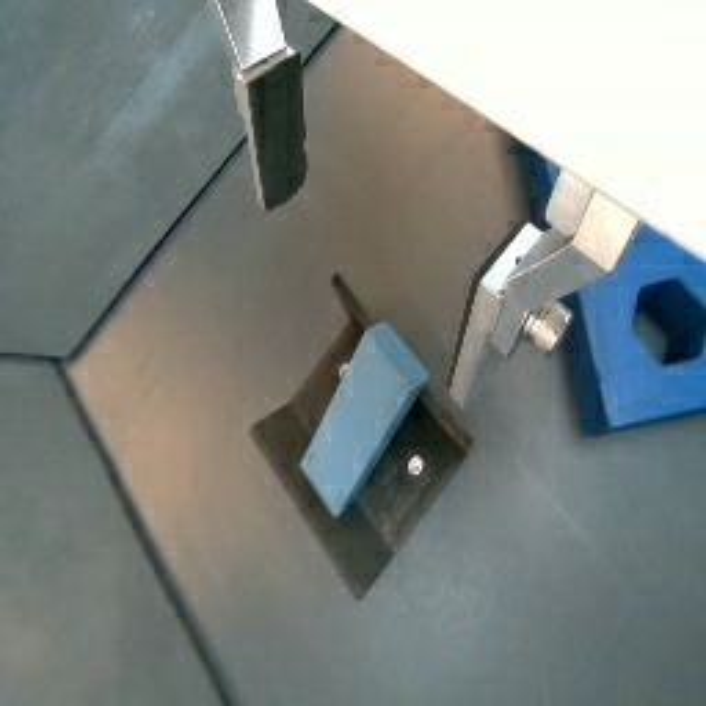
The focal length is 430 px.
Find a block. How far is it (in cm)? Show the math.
Position in the image: (384, 379)
Edge pixels: (332, 403), (391, 438)
Span in pixels = √((391 − 332)² + (438 − 403)²) = 69 px
True span ≈ 4.3 cm
Depth = focal length × true span / span in pixels = 430 × 4.3 / 69 = 26.8 cm
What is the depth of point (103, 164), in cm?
37.6
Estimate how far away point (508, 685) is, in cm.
28.8
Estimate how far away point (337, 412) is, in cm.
28.7
